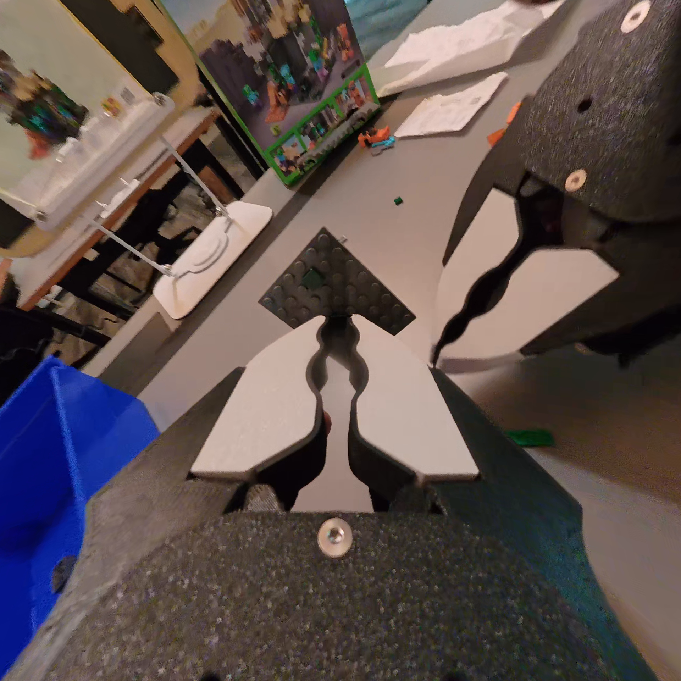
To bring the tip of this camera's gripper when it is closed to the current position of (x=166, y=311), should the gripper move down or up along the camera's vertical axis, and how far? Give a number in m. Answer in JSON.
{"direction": "up", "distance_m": 0.037}

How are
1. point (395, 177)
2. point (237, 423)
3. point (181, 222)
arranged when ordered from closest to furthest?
point (237, 423) → point (395, 177) → point (181, 222)

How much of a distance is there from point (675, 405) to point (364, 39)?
14.211 feet

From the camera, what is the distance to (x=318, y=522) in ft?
0.17

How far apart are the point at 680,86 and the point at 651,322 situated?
108 mm

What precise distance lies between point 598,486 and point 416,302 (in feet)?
0.52

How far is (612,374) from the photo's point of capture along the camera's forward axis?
0.16m

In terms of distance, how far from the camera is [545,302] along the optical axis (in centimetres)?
10.9

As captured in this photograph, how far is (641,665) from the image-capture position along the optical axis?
0.04m

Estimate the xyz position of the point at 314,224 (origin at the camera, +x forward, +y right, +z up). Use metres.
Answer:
(0.378, -0.034, 0.153)

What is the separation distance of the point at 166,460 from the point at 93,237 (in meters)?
1.61

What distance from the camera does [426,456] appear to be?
6.7 cm

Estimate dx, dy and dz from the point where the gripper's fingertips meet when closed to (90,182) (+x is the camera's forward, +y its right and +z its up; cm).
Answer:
(18.9, -29.0, 17.5)

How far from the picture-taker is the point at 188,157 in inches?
54.08

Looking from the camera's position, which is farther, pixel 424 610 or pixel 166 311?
pixel 166 311

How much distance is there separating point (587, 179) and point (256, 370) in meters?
0.12

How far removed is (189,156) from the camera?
1.37m

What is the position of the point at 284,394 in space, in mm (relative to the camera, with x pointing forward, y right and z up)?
(83, -16, -16)

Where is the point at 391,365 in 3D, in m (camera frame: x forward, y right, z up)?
(0.096, 0.017, -0.008)

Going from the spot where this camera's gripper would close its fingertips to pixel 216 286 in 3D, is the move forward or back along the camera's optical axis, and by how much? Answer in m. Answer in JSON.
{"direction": "forward", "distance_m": 0.277}

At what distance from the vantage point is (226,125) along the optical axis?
164.2 centimetres

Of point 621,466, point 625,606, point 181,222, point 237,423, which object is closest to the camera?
point 237,423

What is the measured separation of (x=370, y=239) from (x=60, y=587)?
0.45 meters

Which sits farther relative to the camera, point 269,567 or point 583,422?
point 583,422

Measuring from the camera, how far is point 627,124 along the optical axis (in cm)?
8.4

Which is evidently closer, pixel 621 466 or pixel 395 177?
pixel 621 466

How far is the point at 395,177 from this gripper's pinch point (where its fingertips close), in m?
0.28
